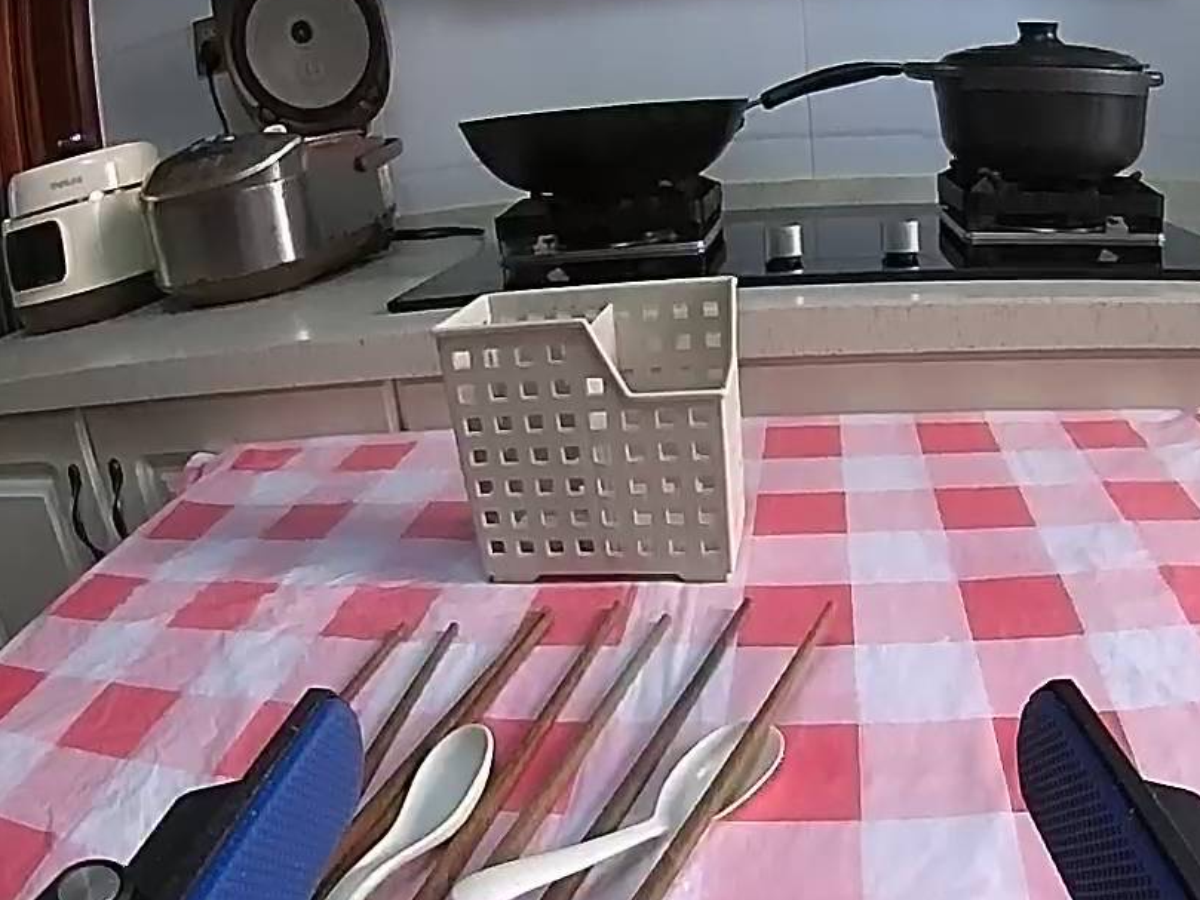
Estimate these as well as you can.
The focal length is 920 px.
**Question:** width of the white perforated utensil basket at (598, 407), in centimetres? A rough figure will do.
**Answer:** about 15 centimetres

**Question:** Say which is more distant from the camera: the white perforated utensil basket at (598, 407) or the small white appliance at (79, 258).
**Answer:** the small white appliance

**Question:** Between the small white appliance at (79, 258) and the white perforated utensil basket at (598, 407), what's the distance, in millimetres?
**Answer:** about 913 millimetres

